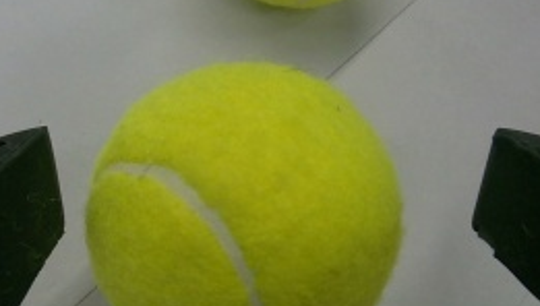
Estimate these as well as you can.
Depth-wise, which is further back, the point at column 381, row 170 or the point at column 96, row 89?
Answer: The point at column 96, row 89
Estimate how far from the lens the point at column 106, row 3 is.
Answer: 159mm
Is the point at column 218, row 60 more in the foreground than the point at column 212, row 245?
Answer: No
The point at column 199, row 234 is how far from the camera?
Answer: 68mm
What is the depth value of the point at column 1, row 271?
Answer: 68mm
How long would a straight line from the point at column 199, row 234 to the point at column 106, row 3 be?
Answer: 121mm
